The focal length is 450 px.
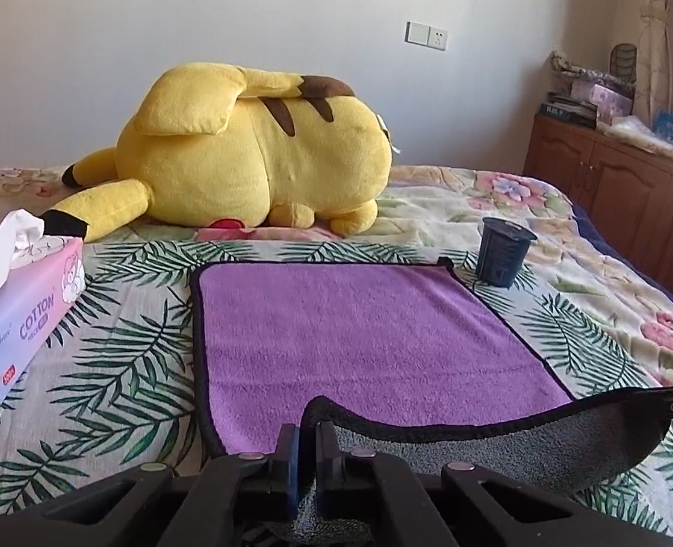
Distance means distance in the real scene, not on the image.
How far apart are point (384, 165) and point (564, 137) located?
1.389m

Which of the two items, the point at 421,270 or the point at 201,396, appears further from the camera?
the point at 421,270

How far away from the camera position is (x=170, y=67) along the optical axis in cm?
136.4

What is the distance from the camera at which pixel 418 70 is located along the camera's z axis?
5.239ft

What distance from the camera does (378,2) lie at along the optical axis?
1.440m

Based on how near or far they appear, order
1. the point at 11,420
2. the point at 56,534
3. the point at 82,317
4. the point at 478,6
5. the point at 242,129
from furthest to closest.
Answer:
the point at 478,6 > the point at 242,129 > the point at 82,317 > the point at 11,420 > the point at 56,534

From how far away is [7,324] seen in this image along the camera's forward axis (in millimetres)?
224

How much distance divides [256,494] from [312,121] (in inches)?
22.52

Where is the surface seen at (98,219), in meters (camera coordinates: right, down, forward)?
(-0.267, -0.068, 0.456)

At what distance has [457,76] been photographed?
164.0 centimetres

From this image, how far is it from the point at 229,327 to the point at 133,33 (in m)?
1.416

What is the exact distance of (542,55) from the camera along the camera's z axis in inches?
65.63

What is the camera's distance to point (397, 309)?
0.405 meters

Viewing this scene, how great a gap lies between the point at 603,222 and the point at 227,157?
144.2cm

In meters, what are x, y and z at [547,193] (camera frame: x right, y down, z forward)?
(0.523, -0.210, 1.018)

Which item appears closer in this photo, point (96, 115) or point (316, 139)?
point (316, 139)

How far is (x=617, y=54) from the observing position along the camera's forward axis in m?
1.644

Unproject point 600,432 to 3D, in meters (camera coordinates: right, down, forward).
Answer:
(0.152, 0.085, 0.211)

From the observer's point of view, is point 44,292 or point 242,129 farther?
point 242,129

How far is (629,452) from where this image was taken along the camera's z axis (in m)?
0.210

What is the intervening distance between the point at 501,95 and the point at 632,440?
181.0 cm

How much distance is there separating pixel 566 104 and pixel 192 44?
58.86 inches

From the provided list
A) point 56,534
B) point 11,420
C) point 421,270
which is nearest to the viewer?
point 56,534
